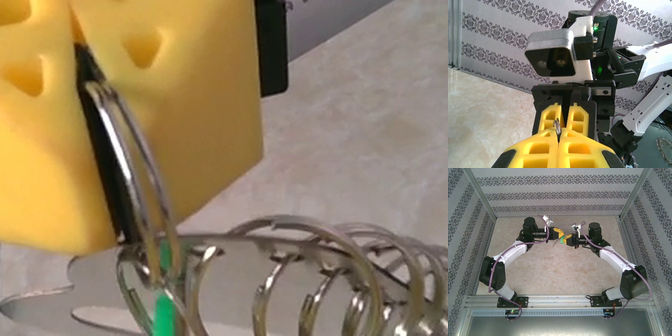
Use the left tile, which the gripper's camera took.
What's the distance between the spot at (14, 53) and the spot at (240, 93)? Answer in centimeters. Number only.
3.0
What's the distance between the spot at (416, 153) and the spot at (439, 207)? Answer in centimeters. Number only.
6.9
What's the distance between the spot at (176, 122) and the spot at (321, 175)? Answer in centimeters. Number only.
49.6
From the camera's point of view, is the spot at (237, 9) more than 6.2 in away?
No
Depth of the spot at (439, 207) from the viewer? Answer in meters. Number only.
0.469
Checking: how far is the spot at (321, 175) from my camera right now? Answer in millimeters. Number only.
556
